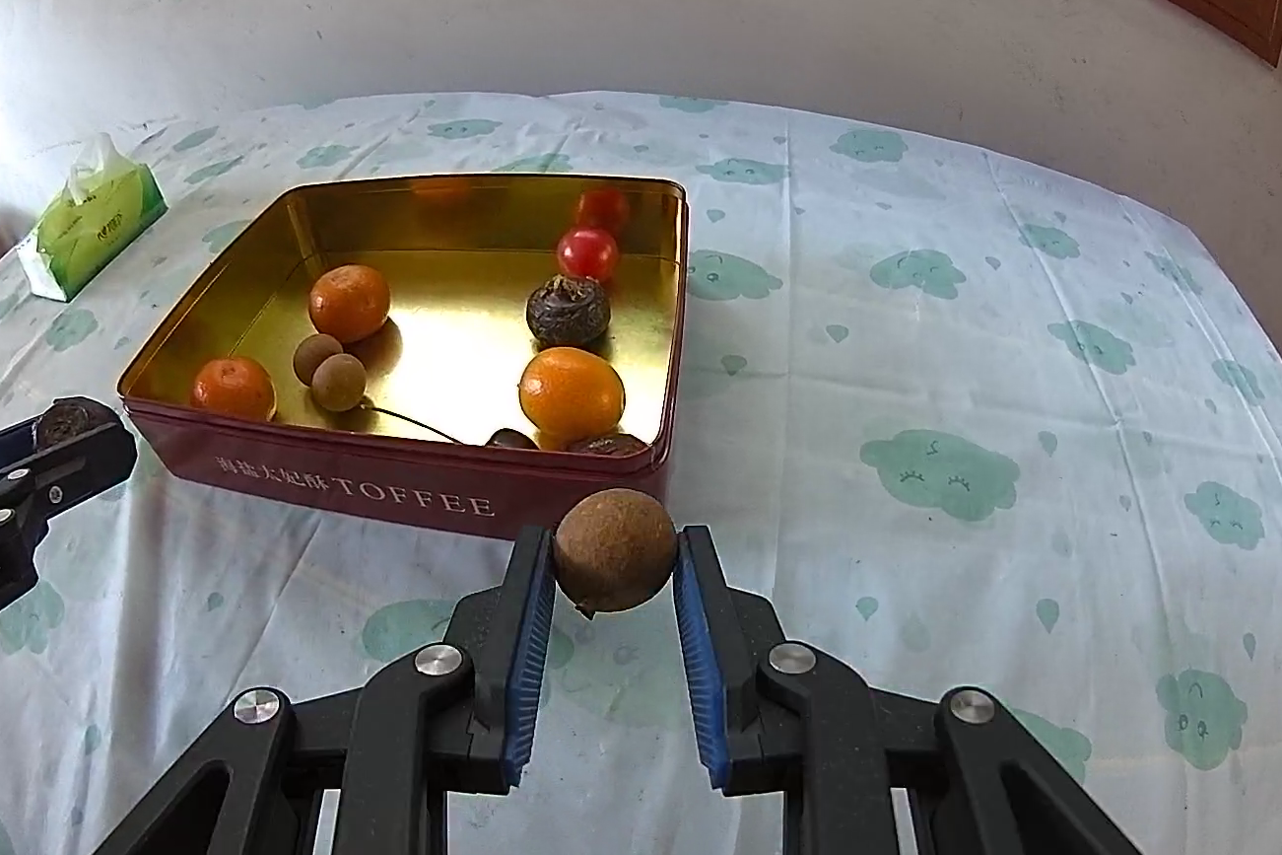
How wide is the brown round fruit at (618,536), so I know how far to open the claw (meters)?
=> 0.023 meters
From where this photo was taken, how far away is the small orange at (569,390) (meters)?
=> 0.221 meters
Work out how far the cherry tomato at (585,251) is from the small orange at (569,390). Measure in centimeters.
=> 9.9 centimeters
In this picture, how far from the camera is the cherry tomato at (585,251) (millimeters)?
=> 293 millimeters
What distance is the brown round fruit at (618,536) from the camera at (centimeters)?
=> 10.9 centimeters
